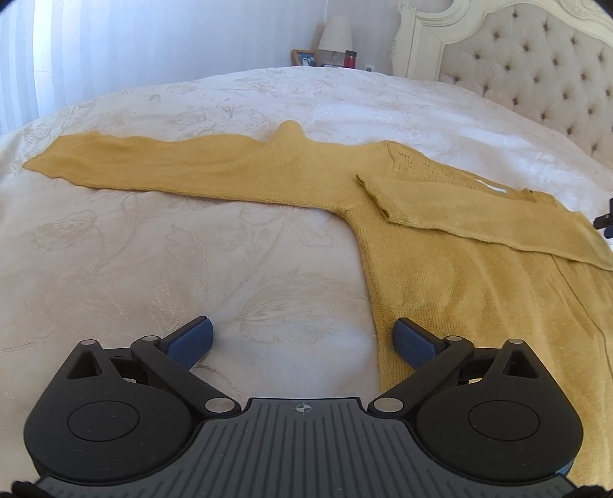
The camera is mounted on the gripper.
Question: Point 413,142 is how far from the camera? Roughly is fine.
Answer: 36 cm

Question: At what distance from the camera does point 81,271 appear? Roughly is fine.
Answer: 13 cm

Question: Nearer to camera: point 366,313, or point 252,437?
Answer: point 252,437

